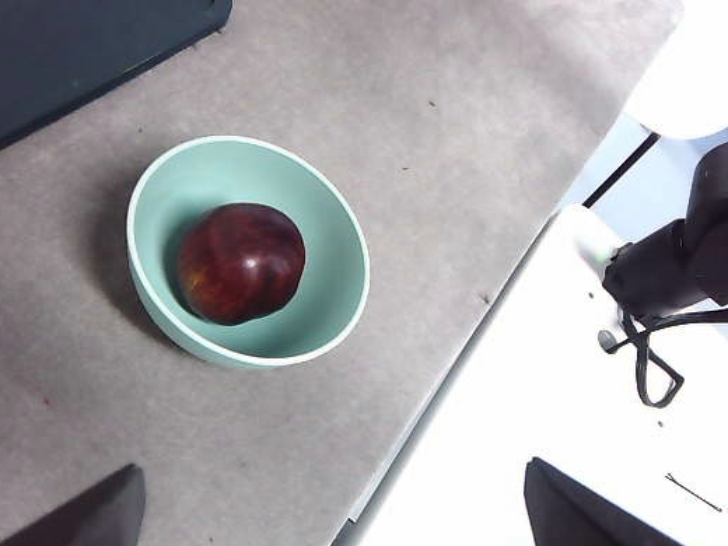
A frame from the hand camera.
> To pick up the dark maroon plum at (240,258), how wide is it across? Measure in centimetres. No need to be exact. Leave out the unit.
6
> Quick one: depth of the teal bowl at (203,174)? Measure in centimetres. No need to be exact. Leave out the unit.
33
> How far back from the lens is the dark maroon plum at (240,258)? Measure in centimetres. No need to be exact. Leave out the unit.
29
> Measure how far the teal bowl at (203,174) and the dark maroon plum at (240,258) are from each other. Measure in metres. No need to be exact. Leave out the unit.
0.07
